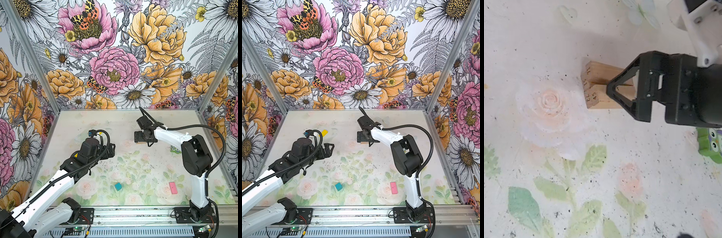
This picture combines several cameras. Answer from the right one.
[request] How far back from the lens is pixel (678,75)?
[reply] 27.2 centimetres
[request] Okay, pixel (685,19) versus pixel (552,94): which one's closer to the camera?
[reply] pixel (685,19)
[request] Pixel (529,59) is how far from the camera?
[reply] 33.9 centimetres
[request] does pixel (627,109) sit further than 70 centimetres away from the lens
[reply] no
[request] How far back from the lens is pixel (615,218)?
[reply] 35.0 centimetres
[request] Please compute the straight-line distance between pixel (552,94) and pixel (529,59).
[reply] 5.4 centimetres
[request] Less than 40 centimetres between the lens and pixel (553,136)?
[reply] yes
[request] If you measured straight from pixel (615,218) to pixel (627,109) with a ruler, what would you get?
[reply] 13.6 centimetres
